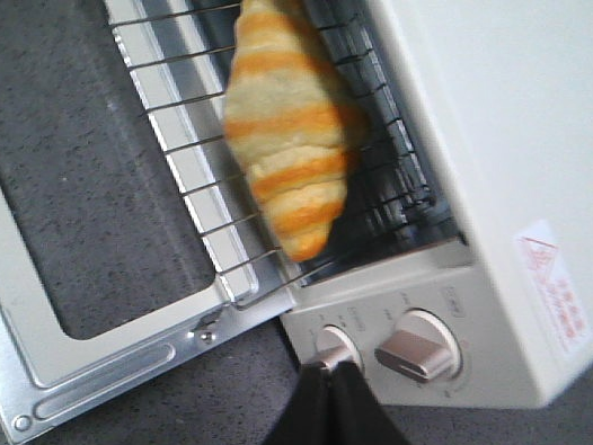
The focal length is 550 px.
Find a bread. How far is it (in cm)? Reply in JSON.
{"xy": [295, 124], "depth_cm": 26.9}
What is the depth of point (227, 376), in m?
0.353
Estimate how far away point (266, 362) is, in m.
0.370
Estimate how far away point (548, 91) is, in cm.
24.8
